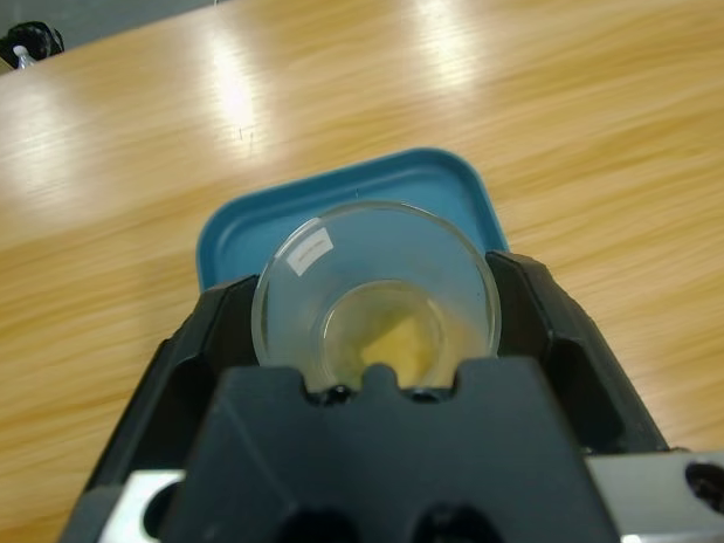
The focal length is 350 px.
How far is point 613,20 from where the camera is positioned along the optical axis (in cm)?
24.3

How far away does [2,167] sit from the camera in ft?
0.861

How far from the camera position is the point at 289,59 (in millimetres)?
261

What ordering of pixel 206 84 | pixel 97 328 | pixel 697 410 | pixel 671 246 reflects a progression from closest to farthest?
pixel 697 410 → pixel 671 246 → pixel 97 328 → pixel 206 84

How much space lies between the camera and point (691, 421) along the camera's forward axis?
0.166 m

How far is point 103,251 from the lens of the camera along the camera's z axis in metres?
0.232

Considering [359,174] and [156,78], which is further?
[156,78]

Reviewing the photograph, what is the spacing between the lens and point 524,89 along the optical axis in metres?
0.233

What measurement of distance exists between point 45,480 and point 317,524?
0.818ft

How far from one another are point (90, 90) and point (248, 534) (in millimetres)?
348

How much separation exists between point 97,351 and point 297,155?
0.571 feet

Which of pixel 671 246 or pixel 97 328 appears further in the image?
pixel 97 328

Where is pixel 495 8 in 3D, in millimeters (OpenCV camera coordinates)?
(95, -187, 255)

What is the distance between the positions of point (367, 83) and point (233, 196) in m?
0.120

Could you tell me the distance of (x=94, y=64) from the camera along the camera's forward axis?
28.2cm

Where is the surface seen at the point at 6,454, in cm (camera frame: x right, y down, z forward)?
(-21.3, 10.9, 19.8)

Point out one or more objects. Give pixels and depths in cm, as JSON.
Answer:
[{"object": "wooden table", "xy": [376, 97], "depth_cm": 24.4}]

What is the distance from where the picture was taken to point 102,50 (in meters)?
0.285
